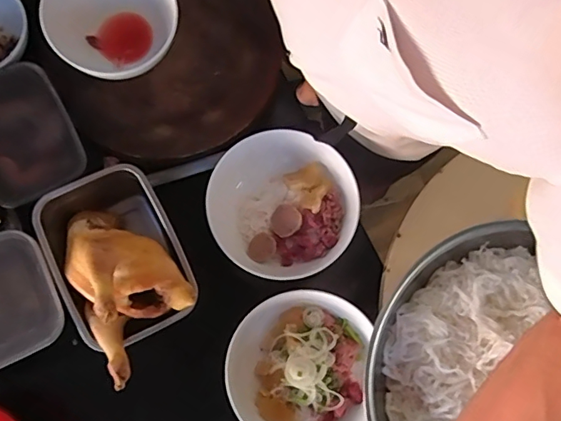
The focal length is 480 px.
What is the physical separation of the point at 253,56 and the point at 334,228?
28.0 cm

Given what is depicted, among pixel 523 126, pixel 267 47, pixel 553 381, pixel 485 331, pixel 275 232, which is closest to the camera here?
pixel 523 126

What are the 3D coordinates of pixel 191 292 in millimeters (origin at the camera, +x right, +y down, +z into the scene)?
(-107, 99, 568)

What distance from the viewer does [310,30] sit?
1.341ft

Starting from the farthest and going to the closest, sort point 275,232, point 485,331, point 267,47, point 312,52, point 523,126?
point 267,47 → point 275,232 → point 485,331 → point 312,52 → point 523,126

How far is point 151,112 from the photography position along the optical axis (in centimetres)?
68.5

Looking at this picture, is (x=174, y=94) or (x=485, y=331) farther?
(x=174, y=94)

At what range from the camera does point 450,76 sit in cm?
26.0

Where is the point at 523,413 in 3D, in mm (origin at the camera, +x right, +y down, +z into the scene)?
(188, 158, 364)

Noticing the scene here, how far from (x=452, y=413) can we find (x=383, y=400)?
79 mm

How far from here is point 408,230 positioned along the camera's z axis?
25.69 inches

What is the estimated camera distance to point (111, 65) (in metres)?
0.69

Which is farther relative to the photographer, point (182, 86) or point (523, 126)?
point (182, 86)

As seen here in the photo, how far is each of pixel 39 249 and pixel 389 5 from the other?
1.579 ft

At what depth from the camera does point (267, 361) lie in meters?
0.61

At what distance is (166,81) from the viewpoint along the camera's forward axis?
69.2 centimetres

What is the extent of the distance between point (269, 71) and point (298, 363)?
409mm

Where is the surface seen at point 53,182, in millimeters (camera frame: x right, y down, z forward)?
(-297, -35, 633)

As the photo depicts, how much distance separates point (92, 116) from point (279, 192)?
0.28 metres

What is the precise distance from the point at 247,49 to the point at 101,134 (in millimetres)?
241

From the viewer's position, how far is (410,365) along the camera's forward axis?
0.55 meters

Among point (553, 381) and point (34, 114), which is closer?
point (553, 381)

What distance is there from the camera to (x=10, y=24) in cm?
72.4
